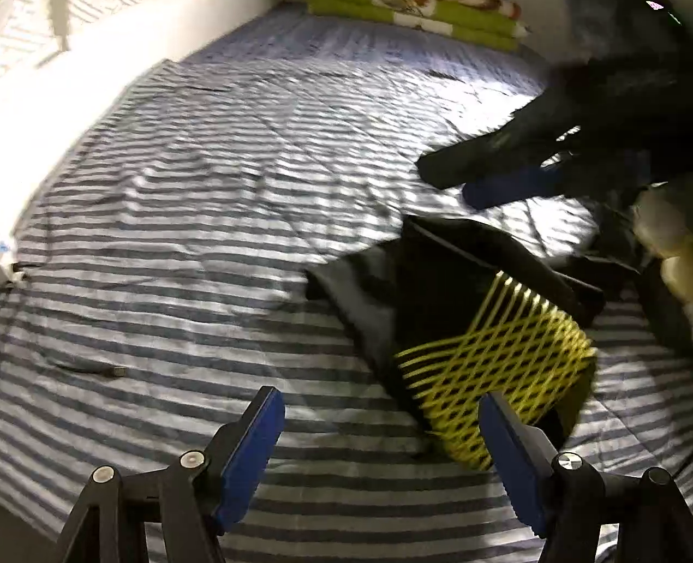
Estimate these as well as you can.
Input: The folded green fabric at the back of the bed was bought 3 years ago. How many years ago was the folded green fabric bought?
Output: It was bought 3 years ago.
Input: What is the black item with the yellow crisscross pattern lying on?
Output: A striped sheet.
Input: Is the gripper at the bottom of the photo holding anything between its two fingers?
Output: No, nothing is gripped.
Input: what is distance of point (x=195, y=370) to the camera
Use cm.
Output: approximately 26.7 cm
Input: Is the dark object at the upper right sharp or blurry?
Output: It is blurry.
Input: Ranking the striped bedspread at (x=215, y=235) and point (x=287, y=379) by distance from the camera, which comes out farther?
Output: the striped bedspread at (x=215, y=235)
